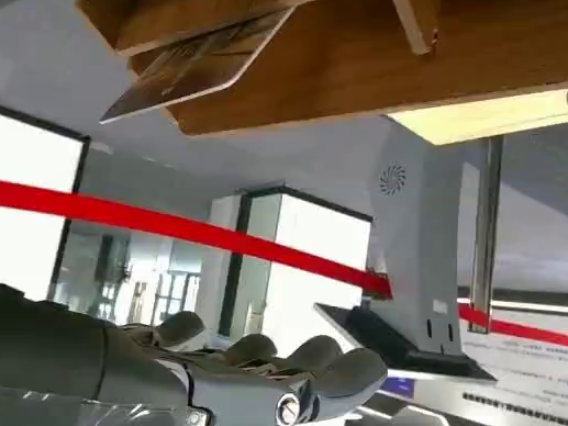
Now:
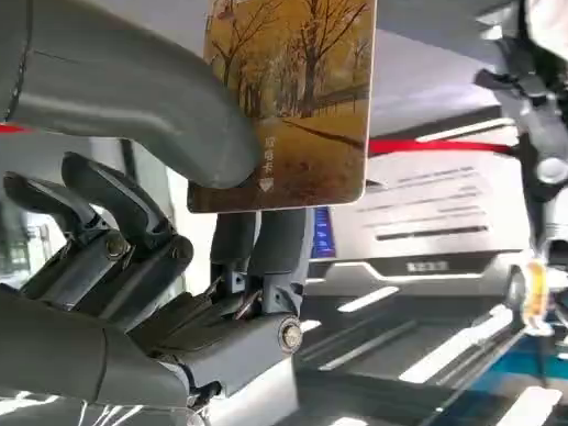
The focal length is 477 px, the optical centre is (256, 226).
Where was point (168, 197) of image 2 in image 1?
[263, 292]
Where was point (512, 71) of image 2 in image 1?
out of view
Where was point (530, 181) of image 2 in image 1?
out of view
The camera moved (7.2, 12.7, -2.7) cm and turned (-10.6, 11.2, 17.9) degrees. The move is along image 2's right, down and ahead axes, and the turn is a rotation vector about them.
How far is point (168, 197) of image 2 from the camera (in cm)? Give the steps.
Same point in image 1: (263, 292)
Lens distortion: small
With the camera's turn undone = (263, 292) rotated by (10.6, -11.2, -17.9) degrees = (177, 214)
Parallax in y = 214 - 197 = 17 px
Pixels from centre = 214 - 226 = -12 px
Depth = (focal length * move down - pixels from centre * move ahead) / parallax = (477 * 12.7 - (-12) * (-2.7)) / 17 = (6057.9 - 32.4) / 17 = 6025.5 / 17 = 354.4 cm
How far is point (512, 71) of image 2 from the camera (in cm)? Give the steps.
Same point in image 1: out of view, so can't triangulate
Estimated depth ≈ 161.0 cm
